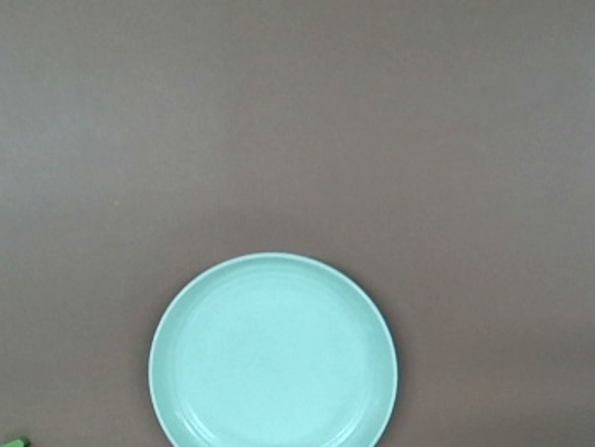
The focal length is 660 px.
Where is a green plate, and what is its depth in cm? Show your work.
Pixel: (273, 372)
Endpoints: (149, 374), (398, 374)
Apparent size = 398 - 149 = 249 px
Physical size ≈ 20.0 cm
Depth = focal length × physical size / apparent size = 660 × 20.0 / 249 = 53.0 cm
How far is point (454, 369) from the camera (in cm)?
54.7
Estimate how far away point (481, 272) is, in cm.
53.5
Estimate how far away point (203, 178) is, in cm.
53.0
